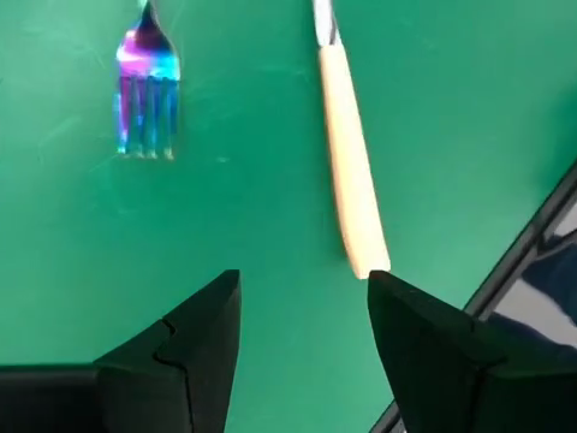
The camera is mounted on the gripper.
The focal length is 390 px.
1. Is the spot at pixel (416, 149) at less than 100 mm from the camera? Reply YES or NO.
NO.
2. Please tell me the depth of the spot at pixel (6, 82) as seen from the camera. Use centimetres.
The spot at pixel (6, 82) sits about 14.1 cm away.
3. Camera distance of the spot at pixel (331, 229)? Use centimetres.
Roughly 19.6 cm from the viewpoint.
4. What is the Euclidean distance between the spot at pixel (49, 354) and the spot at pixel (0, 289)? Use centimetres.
About 3.6 cm apart.
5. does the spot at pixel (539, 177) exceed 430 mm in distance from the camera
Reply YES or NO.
NO.
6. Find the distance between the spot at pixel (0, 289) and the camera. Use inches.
Roughly 6.1 in.
